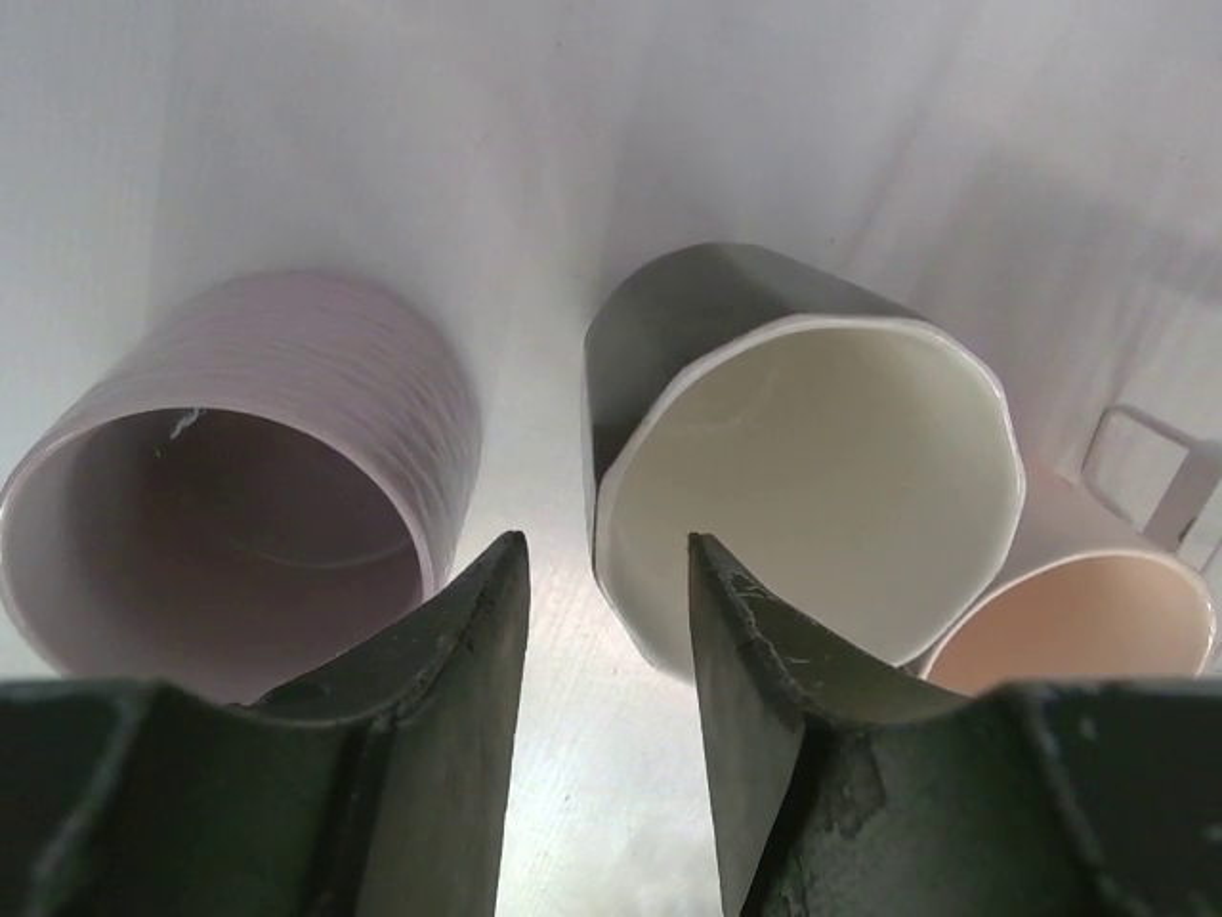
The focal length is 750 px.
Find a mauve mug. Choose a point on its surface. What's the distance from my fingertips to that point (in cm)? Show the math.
Where the fingertips would meet: pixel (605, 553), depth ≈ 14.9 cm
Mauve mug: pixel (249, 501), depth ≈ 24.0 cm
Ahead = object depth − fingertip depth = 24.0 − 14.9 = 9.1 cm
Right of the fingertips ≈ -11.7 cm
Down from the fingertips ≈ -0.5 cm
Distance = √(ahead² + right² + down²) = √(9.1² + (-11.7)² + (-0.5)²) = 14.8 cm
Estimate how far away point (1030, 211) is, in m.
0.232
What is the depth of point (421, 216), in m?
0.212
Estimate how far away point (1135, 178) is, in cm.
23.1
